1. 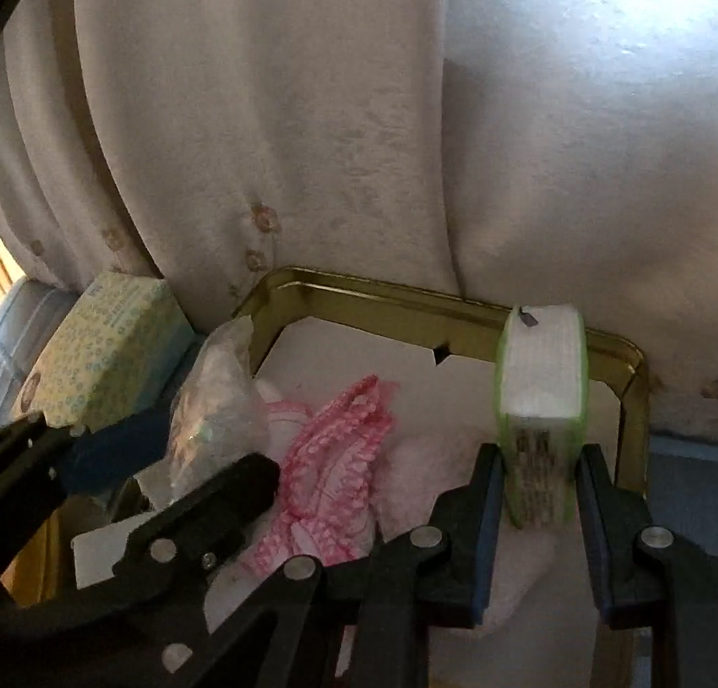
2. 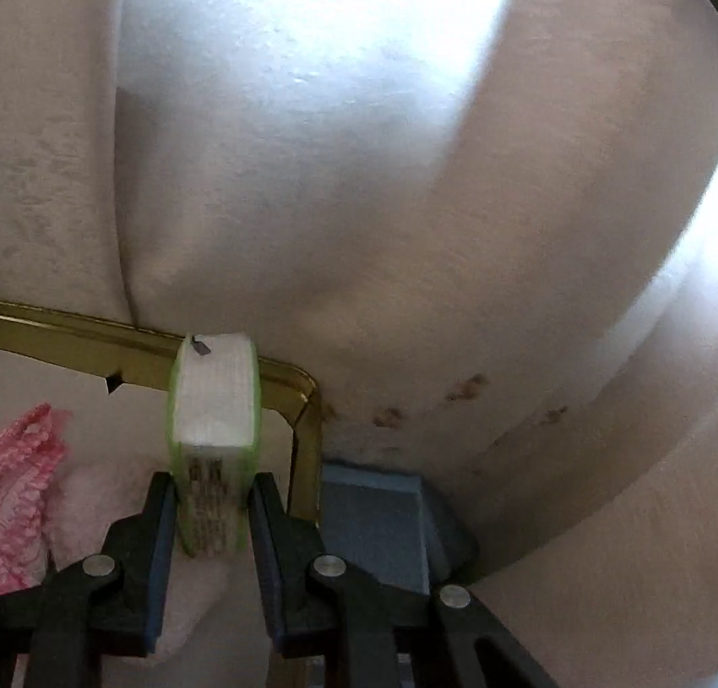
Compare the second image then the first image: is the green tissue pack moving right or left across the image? right
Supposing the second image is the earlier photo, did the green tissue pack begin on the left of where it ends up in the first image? yes
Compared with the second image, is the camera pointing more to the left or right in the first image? left
